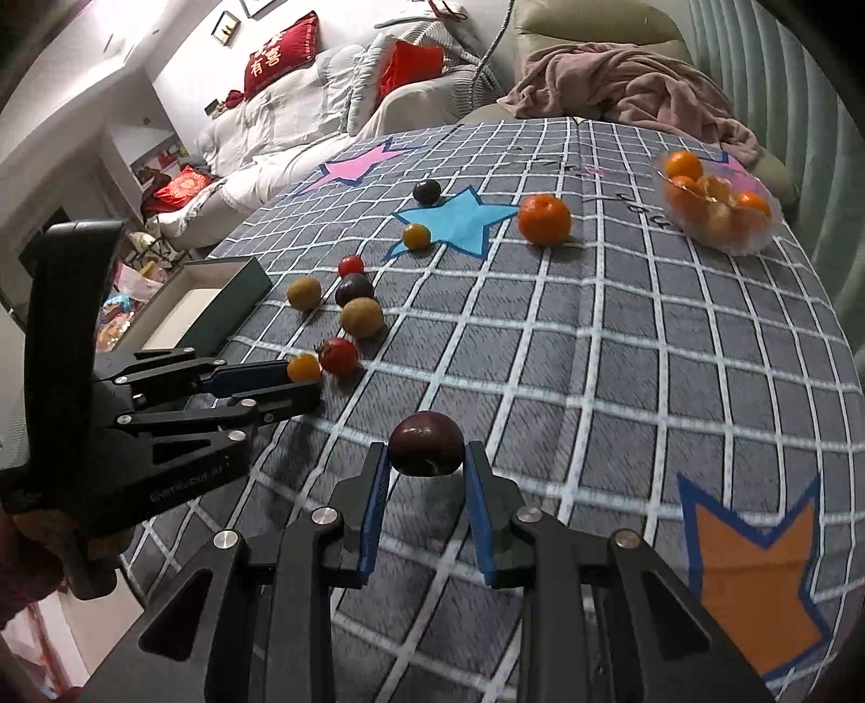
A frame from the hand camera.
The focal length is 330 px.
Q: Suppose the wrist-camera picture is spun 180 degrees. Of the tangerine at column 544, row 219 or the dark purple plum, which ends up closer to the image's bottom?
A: The tangerine
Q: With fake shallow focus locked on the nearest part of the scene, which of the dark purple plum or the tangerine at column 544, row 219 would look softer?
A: The tangerine
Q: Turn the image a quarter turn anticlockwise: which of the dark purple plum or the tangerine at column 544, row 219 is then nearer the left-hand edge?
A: The tangerine
